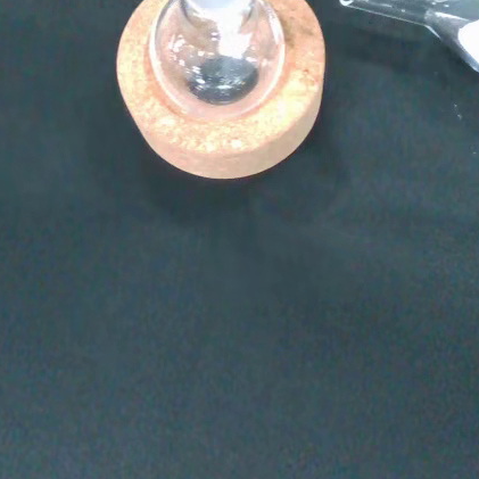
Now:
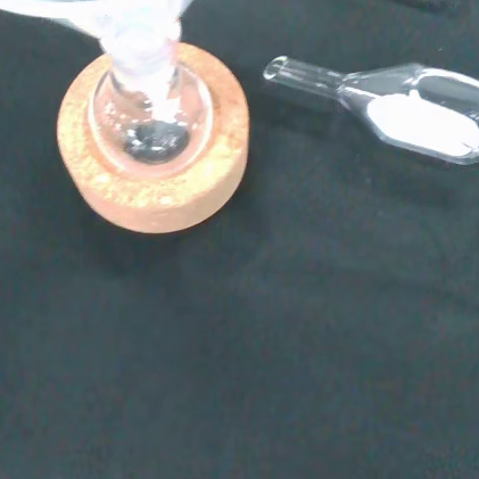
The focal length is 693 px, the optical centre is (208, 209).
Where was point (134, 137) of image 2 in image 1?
[199, 74]
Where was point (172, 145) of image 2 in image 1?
[240, 83]
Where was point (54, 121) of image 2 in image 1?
[112, 60]
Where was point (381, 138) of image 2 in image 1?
[475, 68]
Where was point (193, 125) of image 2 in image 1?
[263, 61]
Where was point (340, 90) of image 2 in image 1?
[428, 15]
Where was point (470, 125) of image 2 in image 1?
out of view
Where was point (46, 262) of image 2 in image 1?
[109, 212]
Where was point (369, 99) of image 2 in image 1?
[461, 24]
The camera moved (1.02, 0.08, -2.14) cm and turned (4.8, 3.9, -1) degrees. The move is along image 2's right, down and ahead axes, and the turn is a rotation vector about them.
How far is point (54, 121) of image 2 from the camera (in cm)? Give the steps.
In image 1: (112, 60)
Lens distortion: small
With the camera's turn undone = (112, 60) rotated by (-4.8, -3.9, 1) degrees = (67, 116)
Parallax in x = 67 - 54 = 13 px
Pixels from centre = 67 - 208 = -141 px
Depth = (focal length · move right - pixels from centre · move ahead) / parallax = (693 · 1.02 - (-141) · (-2.14)) / 13 = (706.86 - 301.74) / 13 = 405.12 / 13 = 31.2 cm
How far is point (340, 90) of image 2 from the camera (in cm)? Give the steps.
In image 1: (428, 15)
Lens distortion: small
With the camera's turn undone = (428, 15) rotated by (-4.8, -3.9, 1) degrees = (376, 83)
Parallax in x = 376 - 340 = 36 px
Pixels from centre = 376 - 208 = 168 px
Depth = (focal length · move right - pixels from centre · move ahead) / parallax = (693 · 1.02 - 168 · (-2.14)) / 36 = (706.86 - (-359.52)) / 36 = 1066.38 / 36 = 29.6 cm
